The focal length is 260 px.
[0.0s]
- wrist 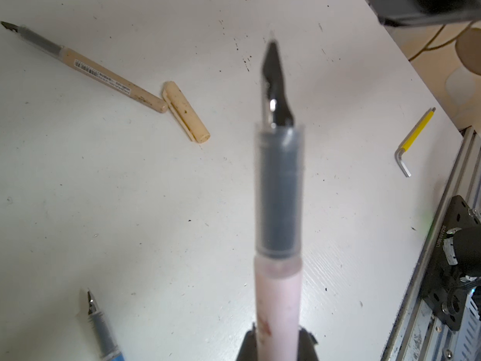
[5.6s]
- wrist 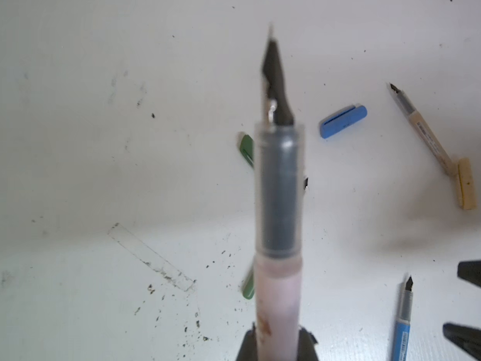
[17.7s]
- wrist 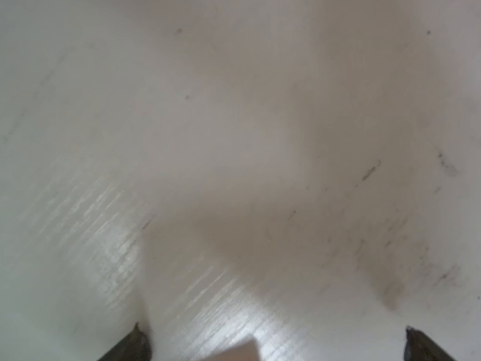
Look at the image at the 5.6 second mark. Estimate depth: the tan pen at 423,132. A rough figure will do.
27cm.
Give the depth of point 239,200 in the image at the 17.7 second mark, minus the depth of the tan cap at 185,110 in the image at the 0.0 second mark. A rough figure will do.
-16cm.
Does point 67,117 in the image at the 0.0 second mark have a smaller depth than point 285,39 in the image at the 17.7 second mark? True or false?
False.
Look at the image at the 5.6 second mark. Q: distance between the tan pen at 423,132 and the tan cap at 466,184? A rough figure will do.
7cm.
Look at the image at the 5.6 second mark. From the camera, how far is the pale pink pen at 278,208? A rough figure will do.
6cm.
